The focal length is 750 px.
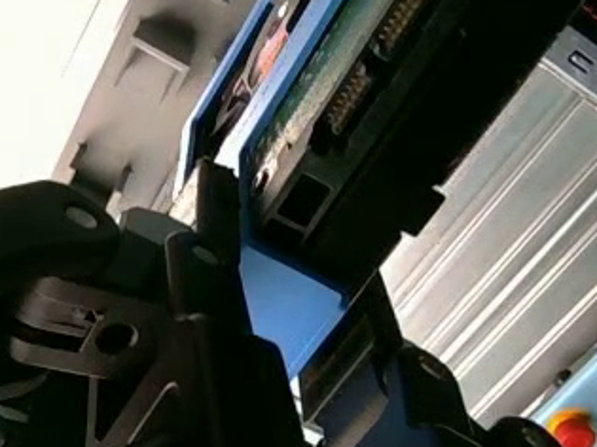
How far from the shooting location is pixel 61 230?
0.10 m

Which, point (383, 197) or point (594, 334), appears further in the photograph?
point (594, 334)

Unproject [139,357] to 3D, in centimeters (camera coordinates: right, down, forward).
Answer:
(-2.4, 2.0, 10.8)

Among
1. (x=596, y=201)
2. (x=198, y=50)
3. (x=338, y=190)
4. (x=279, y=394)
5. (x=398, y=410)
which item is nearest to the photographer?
(x=279, y=394)

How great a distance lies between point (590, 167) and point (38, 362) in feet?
1.67

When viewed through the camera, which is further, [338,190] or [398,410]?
[338,190]

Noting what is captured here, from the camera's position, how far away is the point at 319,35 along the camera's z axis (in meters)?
0.15

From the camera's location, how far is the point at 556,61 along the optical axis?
1.092 ft

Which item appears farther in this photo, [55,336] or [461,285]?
[461,285]

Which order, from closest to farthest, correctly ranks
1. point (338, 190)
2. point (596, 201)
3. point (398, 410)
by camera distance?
point (398, 410)
point (338, 190)
point (596, 201)

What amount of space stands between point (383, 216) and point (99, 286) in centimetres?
5.6

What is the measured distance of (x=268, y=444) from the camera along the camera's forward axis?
0.08m

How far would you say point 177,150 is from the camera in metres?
0.51

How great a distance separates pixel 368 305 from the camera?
144 millimetres

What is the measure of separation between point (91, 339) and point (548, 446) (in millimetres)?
74

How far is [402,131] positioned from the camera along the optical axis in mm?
132

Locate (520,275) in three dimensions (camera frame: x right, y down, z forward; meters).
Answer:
(0.166, 0.041, 0.583)

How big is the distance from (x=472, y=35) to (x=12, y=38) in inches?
16.55

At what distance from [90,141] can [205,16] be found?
0.11 meters

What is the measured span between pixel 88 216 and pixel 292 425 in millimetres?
44

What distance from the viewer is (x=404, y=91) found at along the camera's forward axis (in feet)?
0.43

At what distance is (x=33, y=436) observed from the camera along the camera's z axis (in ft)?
4.39

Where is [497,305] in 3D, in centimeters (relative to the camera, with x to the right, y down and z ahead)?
(15.3, 6.5, 59.4)
